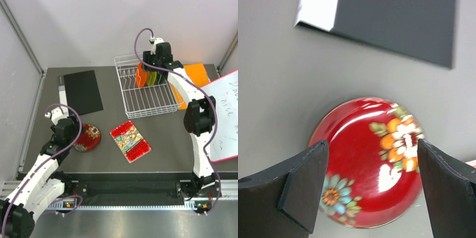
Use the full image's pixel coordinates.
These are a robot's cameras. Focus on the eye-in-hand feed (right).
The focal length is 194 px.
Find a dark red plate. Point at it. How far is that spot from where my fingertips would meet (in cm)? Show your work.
Where the fingertips would meet: pixel (371, 144), depth ≈ 14.9 cm
Dark red plate: pixel (368, 159), depth ≈ 24.3 cm
Ahead = object depth − fingertip depth = 24.3 − 14.9 = 9.4 cm
Right of the fingertips ≈ -0.4 cm
Down from the fingertips ≈ 3.0 cm
Distance = √(ahead² + right² + down²) = √(9.4² + (-0.4)² + 3.0²) = 9.9 cm
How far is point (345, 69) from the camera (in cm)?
25.6
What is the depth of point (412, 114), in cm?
28.0
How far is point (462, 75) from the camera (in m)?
0.316
